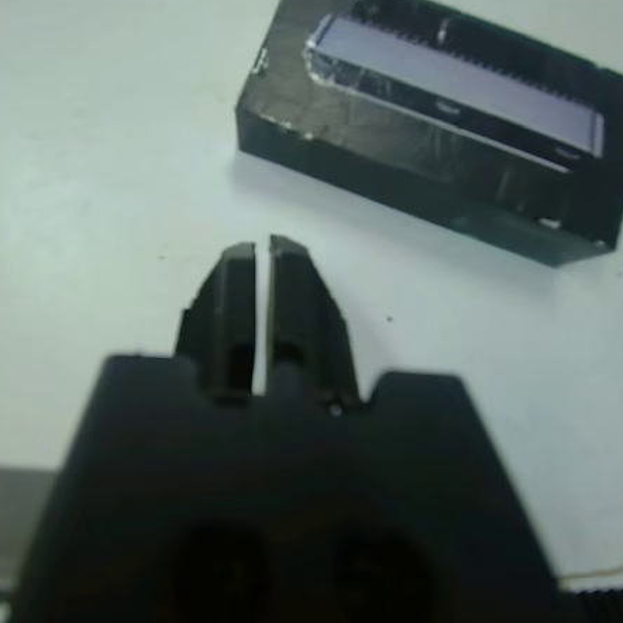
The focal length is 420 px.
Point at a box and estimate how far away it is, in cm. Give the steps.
Pixel: (388, 95)
Edges: (412, 213), (483, 21)
Apparent size = √((483 − 412)² + (213 − 21)²) = 205 px
Actual size ≈ 6.2 cm
Distance = focal length × actual size ÷ apparent size = 420 × 6.2 ÷ 205 = 12.7 cm
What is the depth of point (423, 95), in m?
0.125
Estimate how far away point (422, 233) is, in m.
0.144
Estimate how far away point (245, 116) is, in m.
0.128
